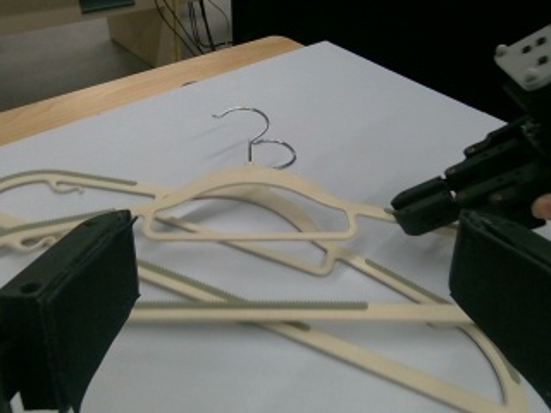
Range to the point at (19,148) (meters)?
That's 0.337 meters.
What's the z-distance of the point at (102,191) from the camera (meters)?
About 0.313 meters from the camera.
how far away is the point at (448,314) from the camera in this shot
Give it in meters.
Depth: 0.267 meters.
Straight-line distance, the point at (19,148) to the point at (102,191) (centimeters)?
I get 10.4 centimeters.
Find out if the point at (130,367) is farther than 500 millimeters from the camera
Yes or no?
No.
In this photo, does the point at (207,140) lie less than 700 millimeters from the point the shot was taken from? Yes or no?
Yes.
